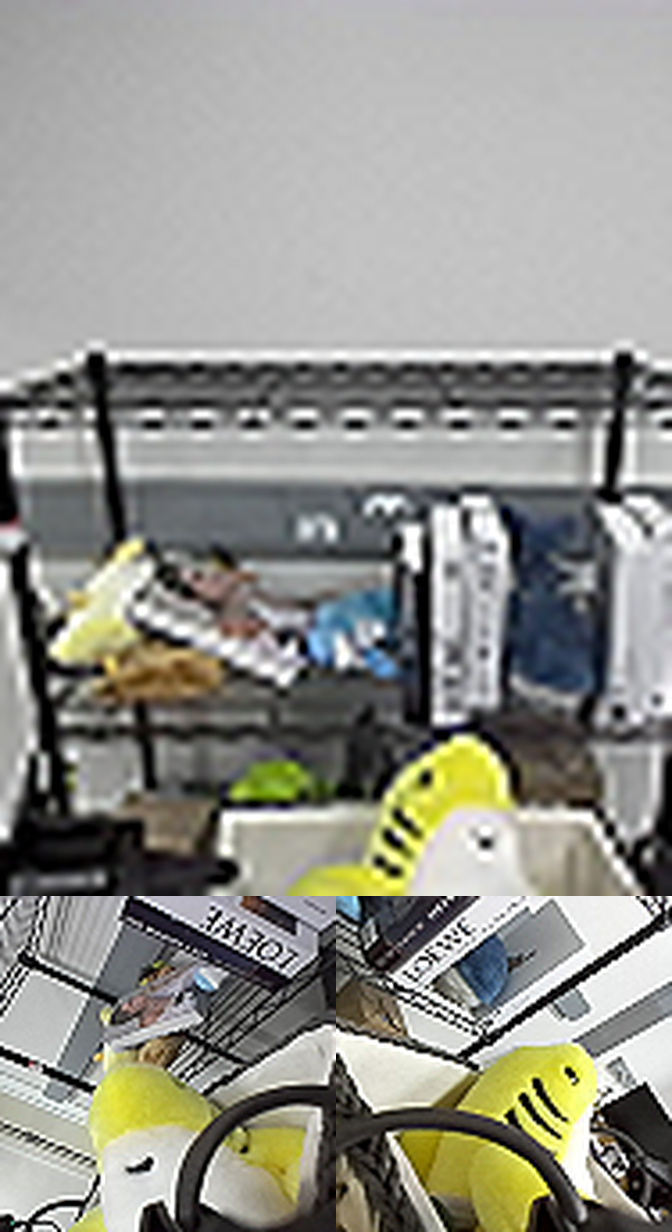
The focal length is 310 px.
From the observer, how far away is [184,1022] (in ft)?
2.051

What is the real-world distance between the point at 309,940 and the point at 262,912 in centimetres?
6.7

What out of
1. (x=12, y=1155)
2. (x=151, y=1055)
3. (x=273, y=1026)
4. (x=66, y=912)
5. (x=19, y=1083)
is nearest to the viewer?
(x=151, y=1055)

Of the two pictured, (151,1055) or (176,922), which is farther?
(151,1055)

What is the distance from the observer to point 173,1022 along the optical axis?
0.633 metres

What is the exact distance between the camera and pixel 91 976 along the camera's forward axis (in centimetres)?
97.6

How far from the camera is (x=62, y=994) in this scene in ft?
3.482

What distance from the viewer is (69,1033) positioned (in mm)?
1220

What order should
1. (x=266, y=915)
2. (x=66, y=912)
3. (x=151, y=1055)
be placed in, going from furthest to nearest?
(x=66, y=912)
(x=151, y=1055)
(x=266, y=915)

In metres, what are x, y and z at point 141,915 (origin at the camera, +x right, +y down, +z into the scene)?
(-0.036, -0.194, 0.407)

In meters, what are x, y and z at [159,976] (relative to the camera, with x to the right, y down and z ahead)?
(-0.024, -0.215, 0.772)

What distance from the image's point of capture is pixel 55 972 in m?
0.912

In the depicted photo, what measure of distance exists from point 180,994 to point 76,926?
1.370 ft

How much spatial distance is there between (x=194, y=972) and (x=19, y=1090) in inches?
55.50

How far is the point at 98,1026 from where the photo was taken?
1.113 m

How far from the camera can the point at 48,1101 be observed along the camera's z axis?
174.9 cm

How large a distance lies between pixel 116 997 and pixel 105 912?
250mm

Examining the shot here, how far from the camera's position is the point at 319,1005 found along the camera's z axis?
2.987 ft

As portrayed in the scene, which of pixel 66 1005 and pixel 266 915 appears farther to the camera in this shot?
pixel 66 1005

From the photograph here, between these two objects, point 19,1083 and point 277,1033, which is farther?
point 19,1083

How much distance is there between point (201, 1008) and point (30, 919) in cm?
57.8

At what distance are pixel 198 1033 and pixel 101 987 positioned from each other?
13.44 inches

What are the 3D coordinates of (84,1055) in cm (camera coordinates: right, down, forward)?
(-35.2, -3.8, 127.5)
